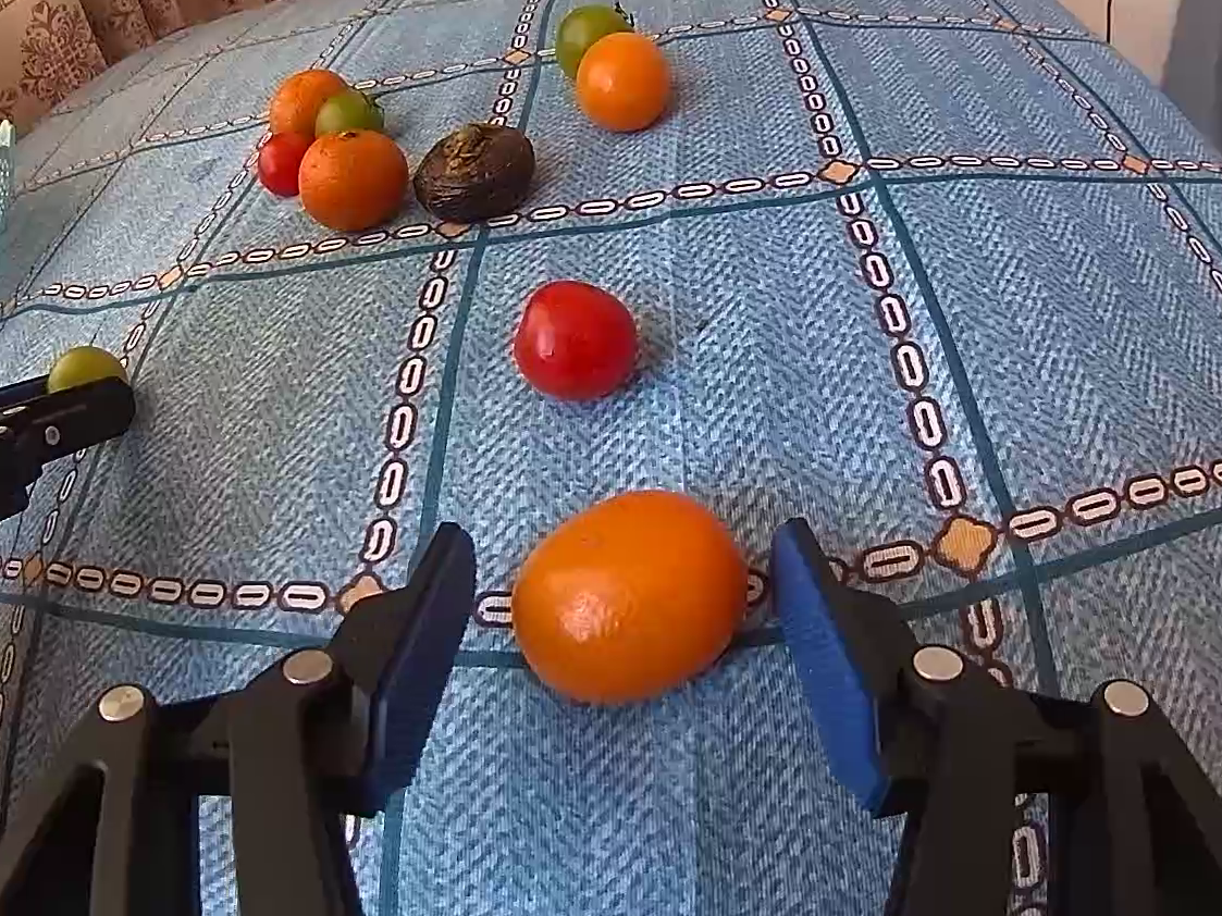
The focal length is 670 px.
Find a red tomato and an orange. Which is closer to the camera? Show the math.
Red tomato: at (577, 335), depth ≈ 14.9 cm
Orange: at (631, 595), depth ≈ 10.1 cm
Compare the depths: 10.1 < 14.9
Answer: orange
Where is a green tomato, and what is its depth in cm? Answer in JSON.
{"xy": [583, 25], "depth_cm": 25.0}
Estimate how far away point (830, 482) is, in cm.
13.8
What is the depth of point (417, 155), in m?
0.247
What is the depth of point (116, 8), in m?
0.515
